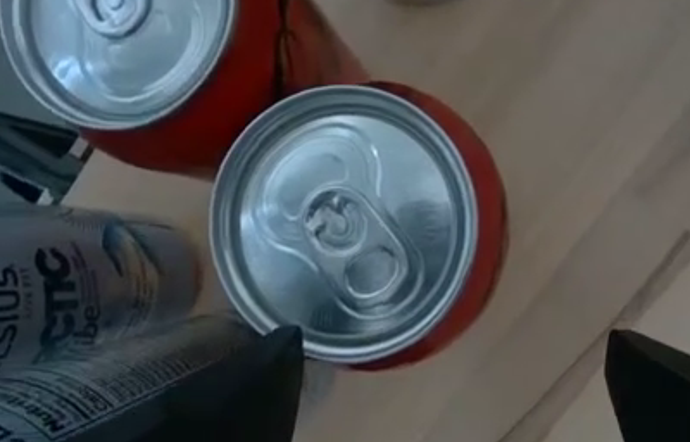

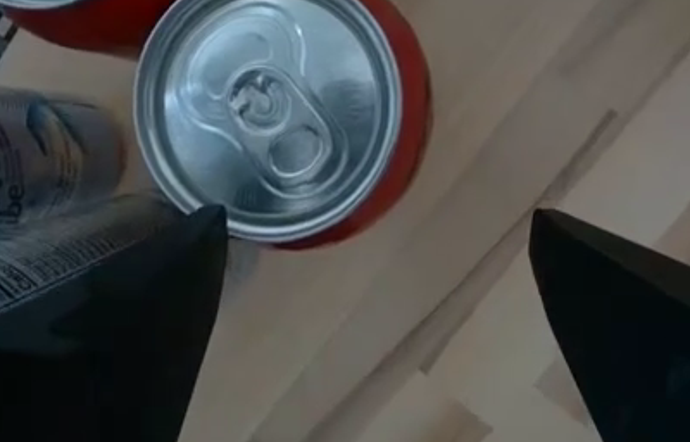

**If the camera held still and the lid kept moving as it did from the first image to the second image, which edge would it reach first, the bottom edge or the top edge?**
the top edge

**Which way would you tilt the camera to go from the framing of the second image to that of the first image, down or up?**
up

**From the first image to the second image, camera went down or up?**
down

